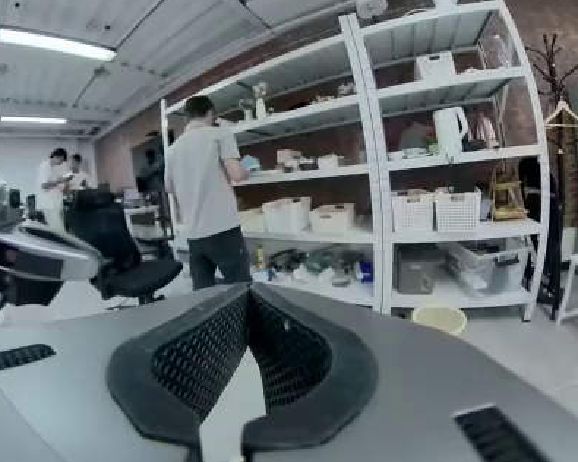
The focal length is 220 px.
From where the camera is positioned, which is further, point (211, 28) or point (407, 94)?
point (211, 28)

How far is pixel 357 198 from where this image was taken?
196.2 centimetres

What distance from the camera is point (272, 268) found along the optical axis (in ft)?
6.687

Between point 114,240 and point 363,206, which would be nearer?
point 114,240

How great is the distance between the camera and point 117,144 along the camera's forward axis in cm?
354.2

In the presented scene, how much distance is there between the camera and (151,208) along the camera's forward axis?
307.1cm

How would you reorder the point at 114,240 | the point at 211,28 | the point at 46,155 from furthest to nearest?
the point at 46,155, the point at 211,28, the point at 114,240

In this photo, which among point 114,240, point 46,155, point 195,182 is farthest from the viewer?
point 46,155

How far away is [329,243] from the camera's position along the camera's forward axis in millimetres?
2137

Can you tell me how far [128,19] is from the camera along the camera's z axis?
121.3 centimetres

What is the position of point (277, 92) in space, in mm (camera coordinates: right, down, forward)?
(-78, -1354, 1907)

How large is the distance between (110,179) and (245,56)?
422.0cm

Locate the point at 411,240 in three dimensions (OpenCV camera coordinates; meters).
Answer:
(0.716, 0.076, 1.272)

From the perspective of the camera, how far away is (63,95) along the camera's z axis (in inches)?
85.05

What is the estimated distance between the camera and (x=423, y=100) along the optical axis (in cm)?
128.7

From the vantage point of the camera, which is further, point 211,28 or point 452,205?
point 211,28

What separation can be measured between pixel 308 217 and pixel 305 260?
1.348 ft

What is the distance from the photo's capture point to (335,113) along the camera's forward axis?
4.608 feet

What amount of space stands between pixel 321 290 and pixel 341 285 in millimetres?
154

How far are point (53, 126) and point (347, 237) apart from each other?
6.168m

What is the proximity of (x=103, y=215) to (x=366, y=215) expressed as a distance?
7.159ft

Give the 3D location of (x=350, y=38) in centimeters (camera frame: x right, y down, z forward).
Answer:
(43.8, -114.4, 104.1)

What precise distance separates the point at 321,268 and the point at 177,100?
2.933m
